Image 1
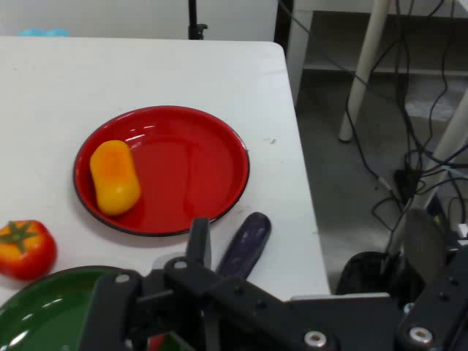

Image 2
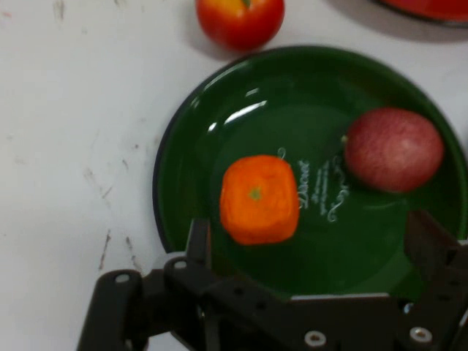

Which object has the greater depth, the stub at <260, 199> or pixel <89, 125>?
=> Pixel <89, 125> lies farther out.
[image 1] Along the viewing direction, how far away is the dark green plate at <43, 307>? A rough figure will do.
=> Roughly 50 cm.
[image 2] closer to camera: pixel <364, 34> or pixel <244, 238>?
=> Pixel <244, 238> is nearer.
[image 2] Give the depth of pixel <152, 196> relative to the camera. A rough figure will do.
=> Estimated at 33 cm.
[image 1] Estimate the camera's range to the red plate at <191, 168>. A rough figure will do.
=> 65 cm.
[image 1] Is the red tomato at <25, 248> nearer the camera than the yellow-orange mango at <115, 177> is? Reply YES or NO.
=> YES
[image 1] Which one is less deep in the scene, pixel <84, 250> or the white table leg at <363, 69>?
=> Pixel <84, 250>.
